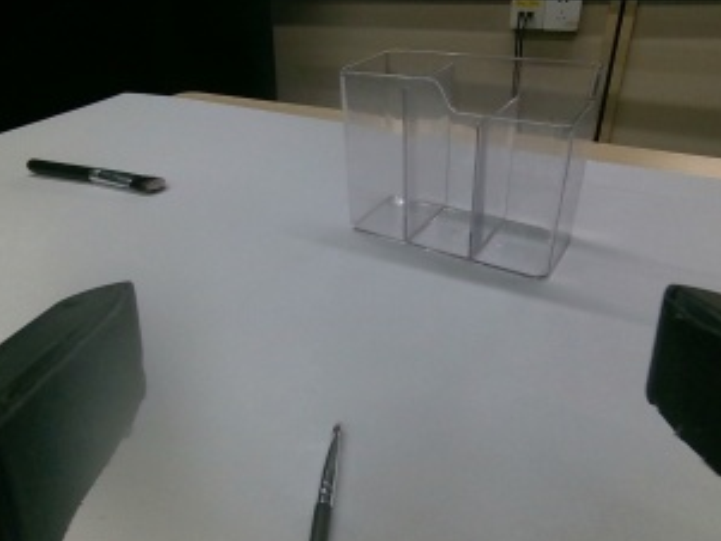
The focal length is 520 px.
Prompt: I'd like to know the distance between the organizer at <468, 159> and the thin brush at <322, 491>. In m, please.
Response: Around 0.17 m.

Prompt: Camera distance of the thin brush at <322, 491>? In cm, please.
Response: The camera is 18 cm from the thin brush at <322, 491>.

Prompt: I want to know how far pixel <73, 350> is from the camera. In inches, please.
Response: 3 in.

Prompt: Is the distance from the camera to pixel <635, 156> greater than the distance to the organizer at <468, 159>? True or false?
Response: true

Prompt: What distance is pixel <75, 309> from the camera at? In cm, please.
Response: Approximately 8 cm.

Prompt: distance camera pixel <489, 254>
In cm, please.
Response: 29 cm or so.

